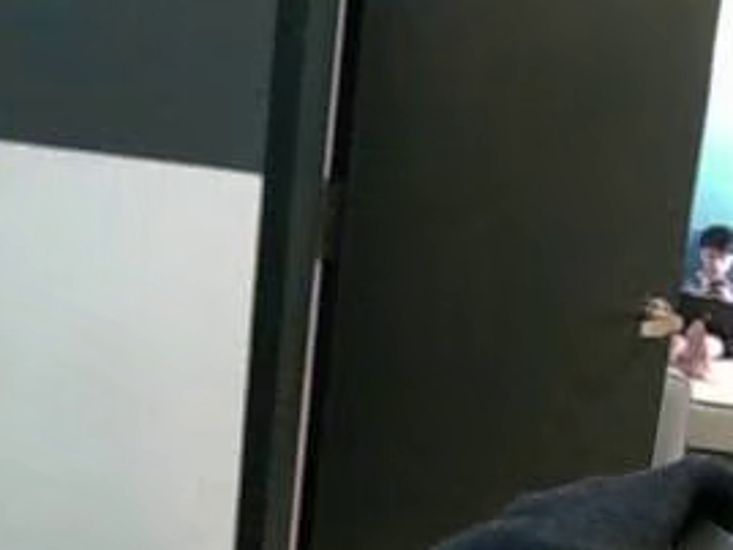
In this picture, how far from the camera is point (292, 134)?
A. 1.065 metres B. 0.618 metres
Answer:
A.
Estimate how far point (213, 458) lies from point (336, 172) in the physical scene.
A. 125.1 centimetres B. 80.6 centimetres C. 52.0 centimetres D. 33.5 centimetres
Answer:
D.
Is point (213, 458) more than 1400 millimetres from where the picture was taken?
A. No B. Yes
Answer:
A.
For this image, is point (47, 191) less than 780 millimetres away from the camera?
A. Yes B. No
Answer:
B.
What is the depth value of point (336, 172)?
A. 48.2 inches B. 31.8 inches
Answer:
A.
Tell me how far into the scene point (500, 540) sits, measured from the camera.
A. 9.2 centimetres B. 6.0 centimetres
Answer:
A.
